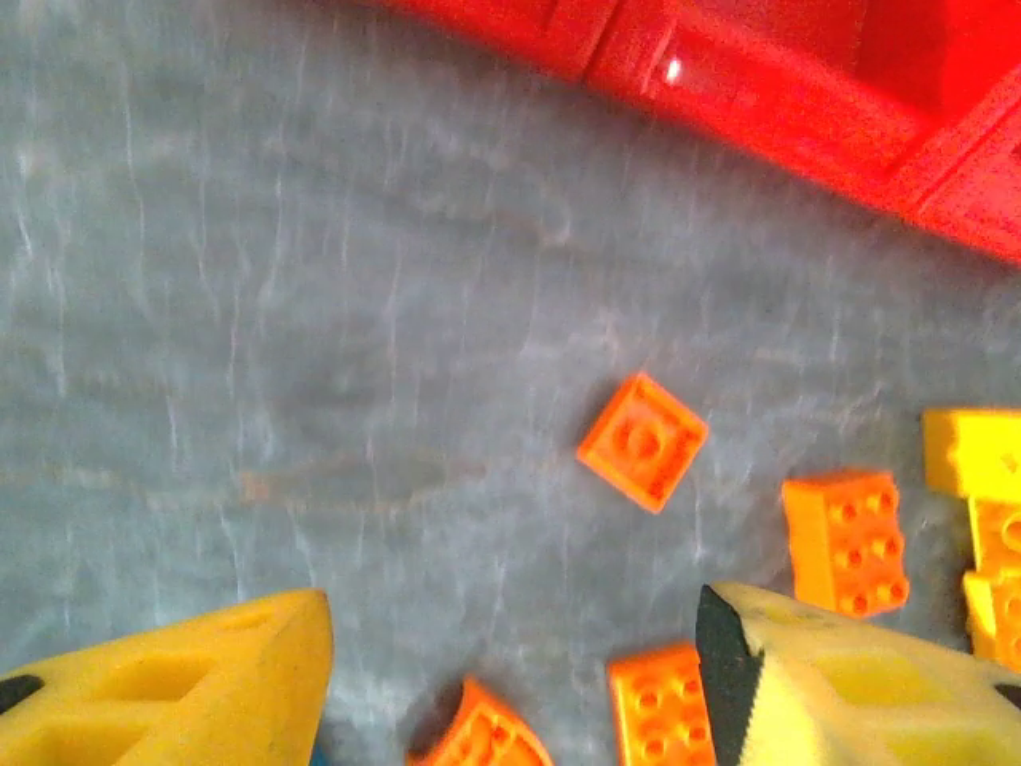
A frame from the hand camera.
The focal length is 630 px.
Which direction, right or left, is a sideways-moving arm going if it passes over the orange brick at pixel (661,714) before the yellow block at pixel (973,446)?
Right
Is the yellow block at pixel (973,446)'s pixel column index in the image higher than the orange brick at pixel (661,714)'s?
Yes
